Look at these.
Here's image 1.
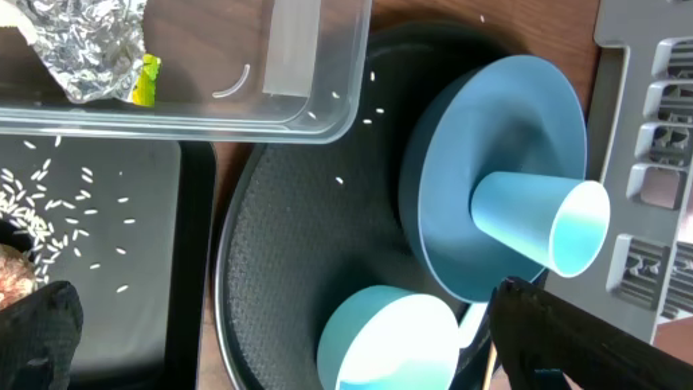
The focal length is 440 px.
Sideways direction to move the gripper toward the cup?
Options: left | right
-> right
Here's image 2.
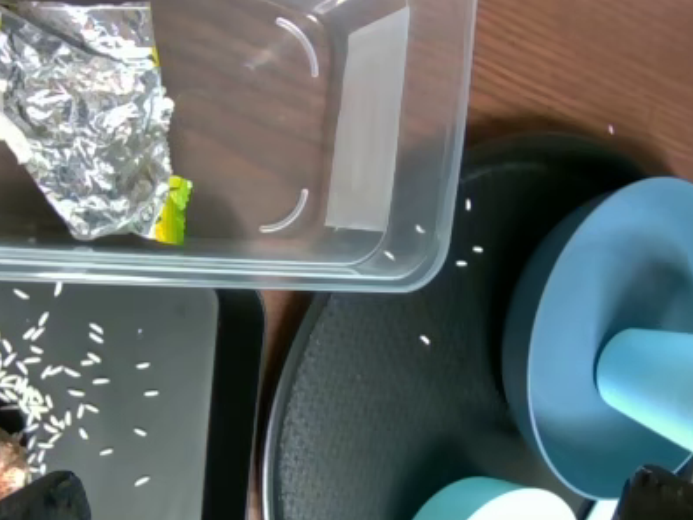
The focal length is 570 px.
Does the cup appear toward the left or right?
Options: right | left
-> right
